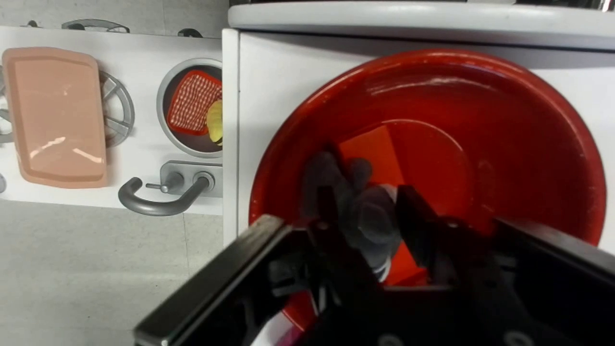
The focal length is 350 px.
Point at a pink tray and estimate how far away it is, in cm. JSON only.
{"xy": [57, 119], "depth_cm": 57.6}
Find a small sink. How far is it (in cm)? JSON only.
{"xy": [165, 112], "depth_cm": 58.1}
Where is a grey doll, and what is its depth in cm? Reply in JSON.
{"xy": [377, 218], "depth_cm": 16.1}
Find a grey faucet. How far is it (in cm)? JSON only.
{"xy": [158, 204], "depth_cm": 47.0}
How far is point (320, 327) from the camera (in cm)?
8.4
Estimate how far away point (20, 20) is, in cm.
100.3
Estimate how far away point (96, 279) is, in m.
1.214
